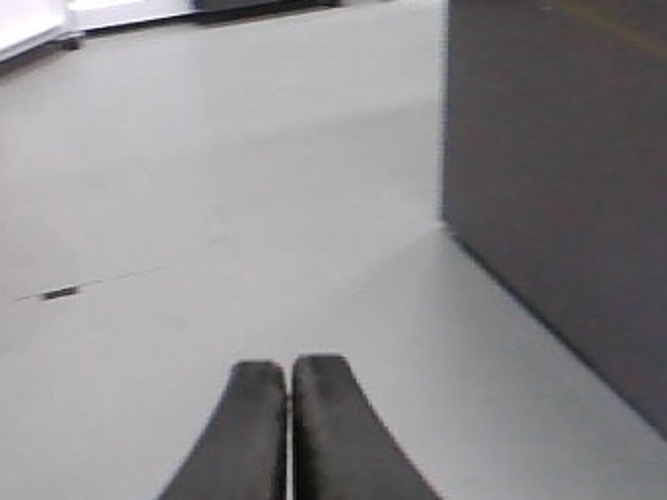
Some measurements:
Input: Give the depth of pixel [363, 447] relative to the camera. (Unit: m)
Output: Somewhere near 0.095m.
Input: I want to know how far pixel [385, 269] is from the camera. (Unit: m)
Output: 1.757m.
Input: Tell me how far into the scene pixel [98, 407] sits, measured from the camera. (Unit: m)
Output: I'd say 1.459m.
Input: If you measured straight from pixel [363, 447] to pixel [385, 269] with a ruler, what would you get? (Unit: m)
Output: Close to 1.664m.
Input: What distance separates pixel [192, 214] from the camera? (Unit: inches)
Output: Close to 75.6in.
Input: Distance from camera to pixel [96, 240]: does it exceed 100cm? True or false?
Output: True.
